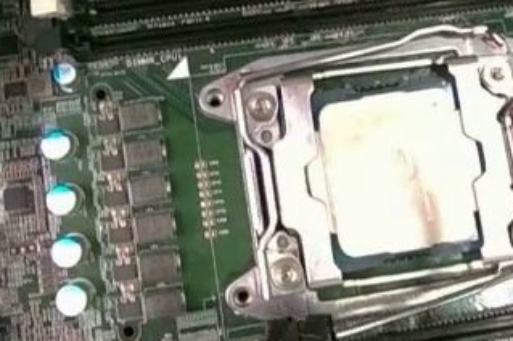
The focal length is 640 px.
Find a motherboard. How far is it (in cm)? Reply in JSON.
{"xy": [451, 111], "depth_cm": 18.1}
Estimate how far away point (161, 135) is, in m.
0.18
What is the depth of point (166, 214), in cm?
17.2
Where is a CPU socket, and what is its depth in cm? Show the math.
Location: (394, 197)
Endpoints: (361, 47), (410, 313)
Size in pixels = sqrt((410 - 361)**2 + (313 - 47)**2) = 270 px
Actual size ~ 7.6 cm
Distance from the camera = focal length * actual size / size in pixels = 640 * 7.6 / 270 = 18.0 cm
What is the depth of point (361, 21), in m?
0.19
